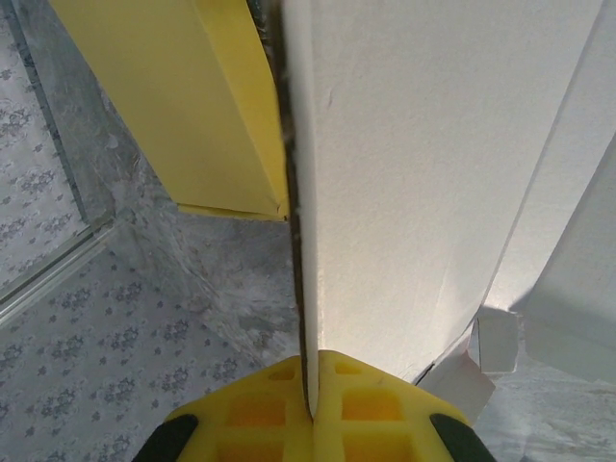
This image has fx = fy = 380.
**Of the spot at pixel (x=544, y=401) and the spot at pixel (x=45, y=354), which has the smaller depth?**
the spot at pixel (x=544, y=401)

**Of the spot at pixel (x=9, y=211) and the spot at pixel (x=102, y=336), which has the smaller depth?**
the spot at pixel (x=9, y=211)

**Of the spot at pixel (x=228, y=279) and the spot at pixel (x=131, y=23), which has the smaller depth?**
the spot at pixel (x=131, y=23)

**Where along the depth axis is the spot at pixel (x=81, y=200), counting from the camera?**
approx. 0.626 m

